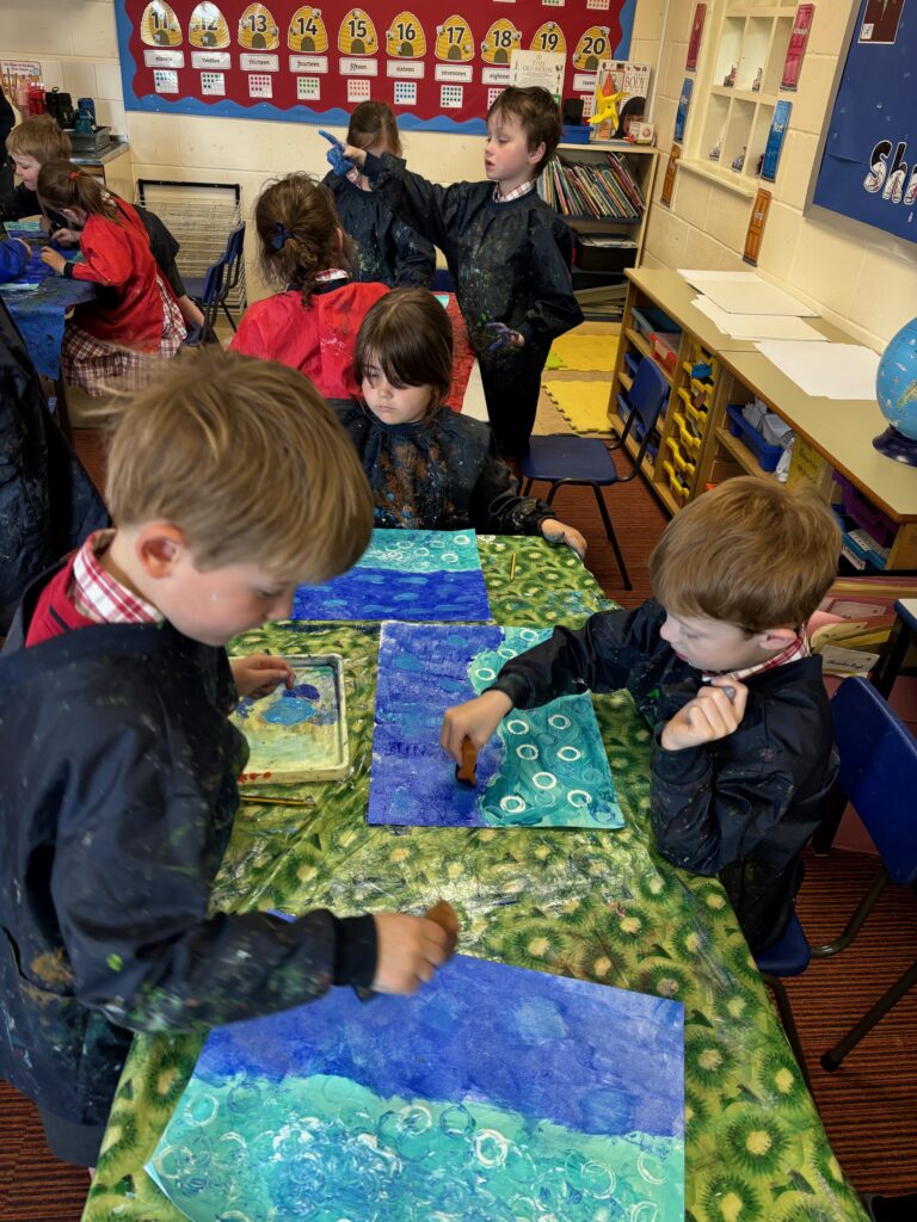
Query: How far apart are the paint tray @ 299,726 and the boy leaning over table @ 712,689 in real space, point to point? Round it.
Result: About 0.5 meters
Query: need distance the surface at 731,755 to the child in black smock standing @ 498,252
Round it.
Result: About 2.2 meters
Query: please estimate depth for the paint tray @ 299,726
Round it.
Result: About 1.6 meters
Query: camera to the surface at 731,755 distance pls
Round it.
Result: About 1.5 meters
Query: Report the depth value at the child in black smock standing @ 498,252. Round it.
Result: About 3.4 meters
Query: How far away from the viewer does the boy leaning over table @ 712,689 sit? Round it.
Result: About 1.5 meters
Query: I'd like the distance from the camera to the surface at 584,781. Round it.
Result: About 1.6 meters
